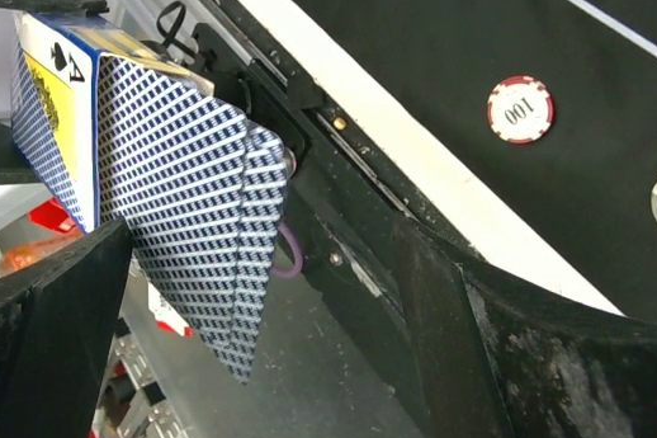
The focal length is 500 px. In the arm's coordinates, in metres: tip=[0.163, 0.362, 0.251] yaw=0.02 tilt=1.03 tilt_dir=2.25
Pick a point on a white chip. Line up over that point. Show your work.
White chip: pixel (521, 106)
Spot straight below the gripper: (260, 228)
Error right in the picture ≈ -0.009 m (measured parallel to the ground, though from here the point appears right of the landing spot)
Error up in the picture ≈ 0.032 m
Picture right, in the arm's axes = (cos(yaw), sin(yaw)) = (cos(0.02), sin(0.02)) = (1.000, 0.020)
Picture up, in the arm's axes = (-sin(yaw), cos(yaw)) = (-0.020, 1.000)
Move = error right · picture right + error up · picture up = -0.009 · (1.000, 0.020) + 0.032 · (-0.020, 1.000) = (-0.010, 0.032) m
New position = tip + move = (0.163, 0.362) + (-0.010, 0.032) = (0.153, 0.394) m
Length of the move = √((-0.010)² + 0.032²) = 0.034 m
Lined up already (within 0.02 m)? 0.034 ≥ 0.02, so no
